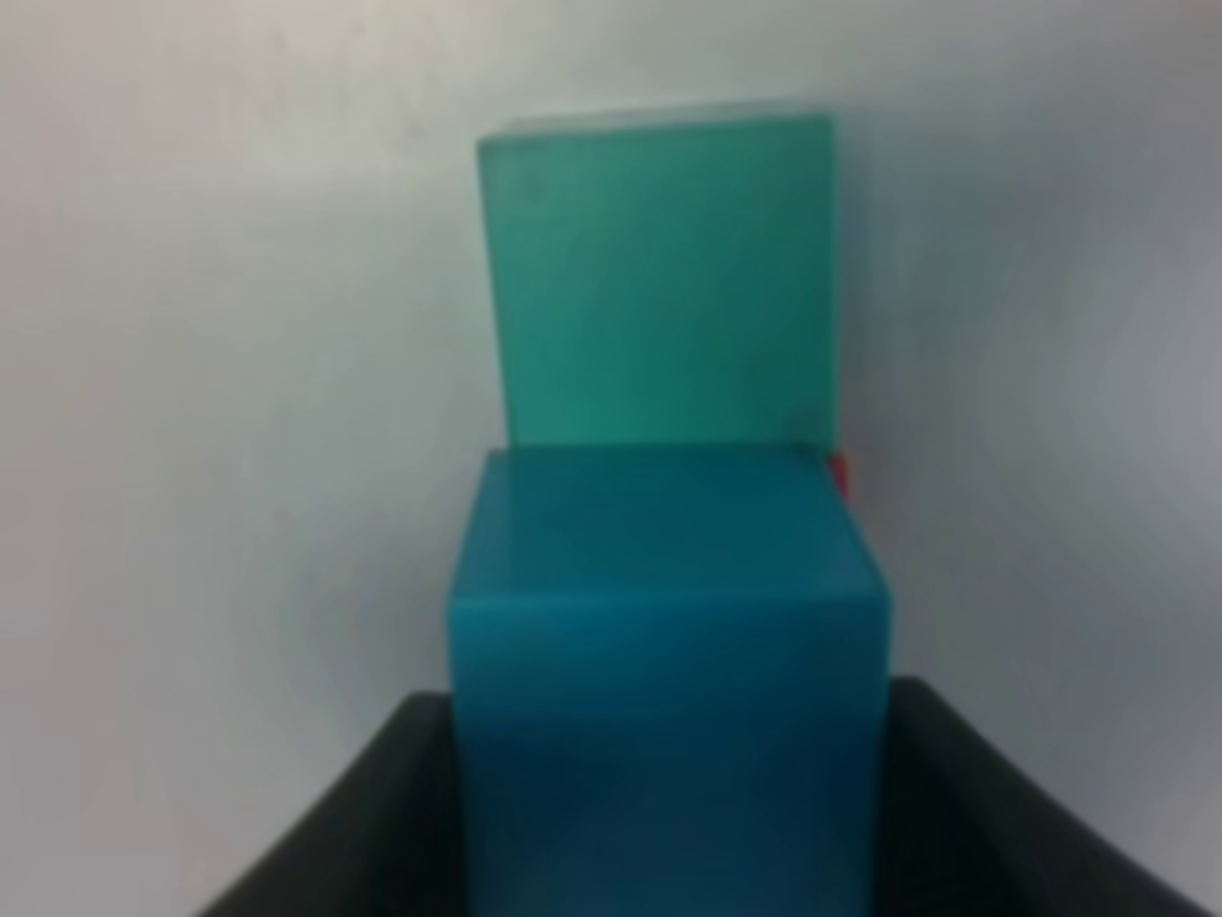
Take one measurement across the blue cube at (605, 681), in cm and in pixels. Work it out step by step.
Real size ≈ 4.0 cm
Endpoints: (453, 681), (884, 681)
Size in pixels = 884 - 453 = 431 px
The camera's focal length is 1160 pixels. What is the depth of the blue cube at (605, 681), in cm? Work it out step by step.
Distance = focal length × real size / size in pixels = 1160 × 4.0 / 431 = 10.8 cm
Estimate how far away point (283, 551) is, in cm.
17.2
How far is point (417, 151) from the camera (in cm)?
15.1
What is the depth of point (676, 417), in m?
0.140
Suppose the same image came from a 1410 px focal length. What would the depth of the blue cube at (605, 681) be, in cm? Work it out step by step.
Distance = focal length × real size / size in pixels = 1410 × 4.0 / 431 = 13.1 cm
